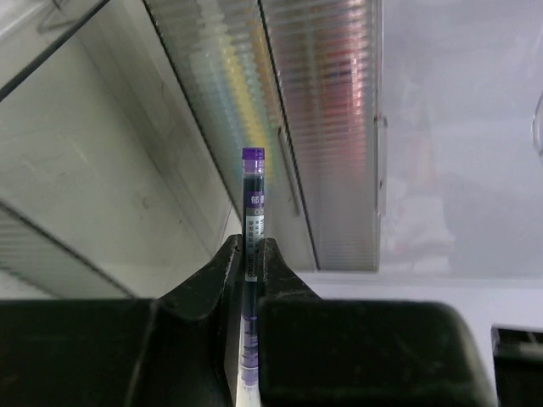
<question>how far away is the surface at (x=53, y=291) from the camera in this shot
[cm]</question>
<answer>16.5 cm, roughly.</answer>
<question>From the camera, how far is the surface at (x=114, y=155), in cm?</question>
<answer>Approximately 21.0 cm.</answer>
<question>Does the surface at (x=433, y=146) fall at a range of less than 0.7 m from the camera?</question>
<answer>Yes.</answer>
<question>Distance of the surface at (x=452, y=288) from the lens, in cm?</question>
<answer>Around 54.8 cm.</answer>
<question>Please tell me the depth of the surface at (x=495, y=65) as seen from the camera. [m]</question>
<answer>Somewhere near 0.396 m.</answer>
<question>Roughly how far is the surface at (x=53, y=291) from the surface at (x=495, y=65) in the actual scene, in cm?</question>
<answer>I get 49.5 cm.</answer>
